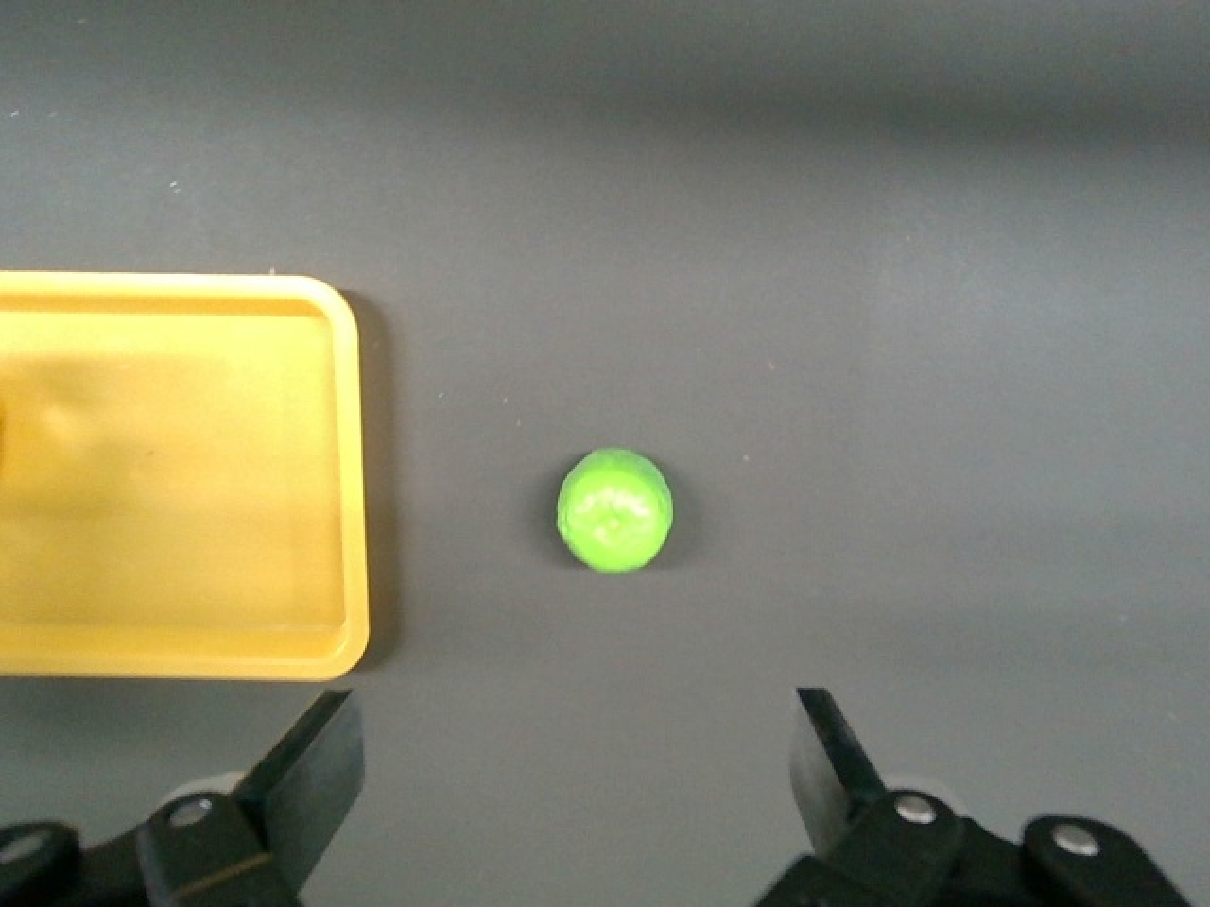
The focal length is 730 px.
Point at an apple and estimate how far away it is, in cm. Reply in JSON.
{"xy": [613, 511], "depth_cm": 42.7}
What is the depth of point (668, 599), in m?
0.509
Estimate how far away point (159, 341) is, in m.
0.480
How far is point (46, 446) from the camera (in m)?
0.490
